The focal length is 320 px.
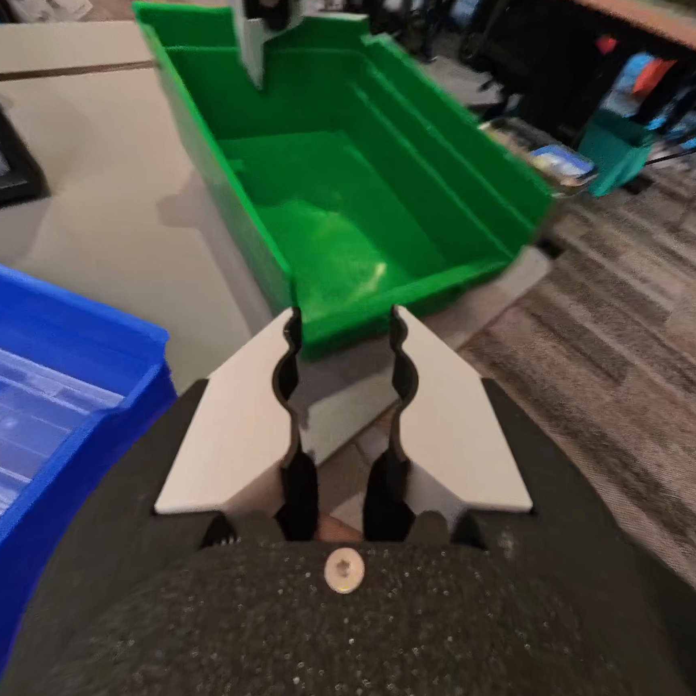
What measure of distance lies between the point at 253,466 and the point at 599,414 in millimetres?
1292

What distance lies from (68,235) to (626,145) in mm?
2275

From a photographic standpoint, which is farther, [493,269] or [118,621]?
[493,269]

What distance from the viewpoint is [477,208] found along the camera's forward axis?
0.27 m

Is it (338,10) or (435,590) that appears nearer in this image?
(435,590)

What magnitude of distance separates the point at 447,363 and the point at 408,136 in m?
0.29

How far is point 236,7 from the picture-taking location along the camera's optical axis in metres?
0.25

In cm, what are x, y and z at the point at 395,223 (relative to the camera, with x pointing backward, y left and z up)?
(-32.4, -4.8, 12.5)

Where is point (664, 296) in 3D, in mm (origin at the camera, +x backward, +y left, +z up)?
(-1422, -1402, 229)

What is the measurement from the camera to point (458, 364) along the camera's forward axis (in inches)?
3.93

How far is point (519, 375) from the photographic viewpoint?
1.08 m

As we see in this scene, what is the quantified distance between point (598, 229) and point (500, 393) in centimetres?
207.6

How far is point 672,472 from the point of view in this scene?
0.97 metres

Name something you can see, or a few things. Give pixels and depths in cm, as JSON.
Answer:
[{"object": "striped carpet", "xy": [616, 334], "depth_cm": 124.9}, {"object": "beige desk", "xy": [101, 192], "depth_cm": 30.7}, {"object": "blue drawer", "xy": [67, 359], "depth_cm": 16.4}, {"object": "green drawer", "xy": [339, 192], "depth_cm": 33.5}]

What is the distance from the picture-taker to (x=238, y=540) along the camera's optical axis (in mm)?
64

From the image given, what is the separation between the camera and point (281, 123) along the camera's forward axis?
35.5cm

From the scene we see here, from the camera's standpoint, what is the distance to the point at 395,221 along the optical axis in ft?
1.07

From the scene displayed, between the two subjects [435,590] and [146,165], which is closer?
[435,590]
